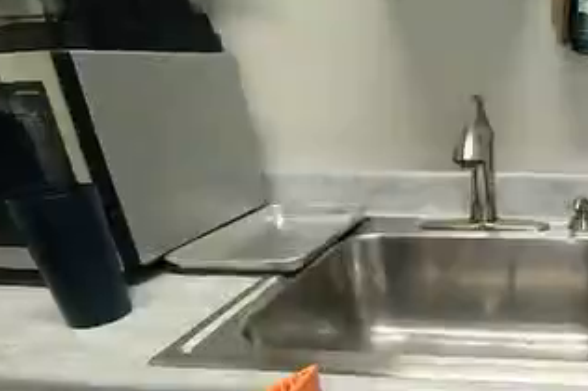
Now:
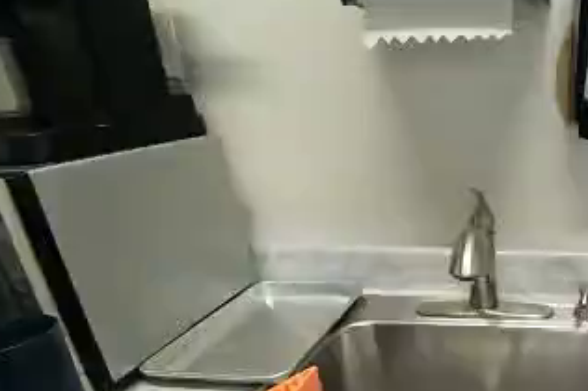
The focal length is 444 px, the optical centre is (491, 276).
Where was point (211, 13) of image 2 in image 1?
out of view
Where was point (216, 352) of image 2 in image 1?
[233, 250]
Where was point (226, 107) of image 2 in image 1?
[241, 32]
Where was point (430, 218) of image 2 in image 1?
[430, 142]
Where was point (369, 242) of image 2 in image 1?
[375, 168]
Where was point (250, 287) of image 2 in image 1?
[262, 208]
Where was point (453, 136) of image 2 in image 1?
[454, 59]
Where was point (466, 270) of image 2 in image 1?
[467, 156]
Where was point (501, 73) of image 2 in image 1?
out of view
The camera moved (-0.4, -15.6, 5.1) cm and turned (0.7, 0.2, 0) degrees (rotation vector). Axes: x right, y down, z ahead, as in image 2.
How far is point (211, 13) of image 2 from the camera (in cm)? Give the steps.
In image 1: out of view, so can't triangulate
Depth by eye ≈ 77.7 cm
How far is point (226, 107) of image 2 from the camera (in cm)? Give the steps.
In image 1: (241, 32)
Lens distortion: small
Without the rotation = (241, 32) rotated by (-0.7, -0.2, 0) degrees = (241, 39)
Shift in y = 39 - 107 = -68 px
Pixels from centre = 39 - 276 = -237 px
Depth = (focal length · move down - pixels from centre · move ahead) / shift = (444 · (-15.6) - (-237) · 5.1) / (-68) = (-6926.4 - (-1208.7)) / (-68) = -5717.7 / (-68) = 84.1 cm
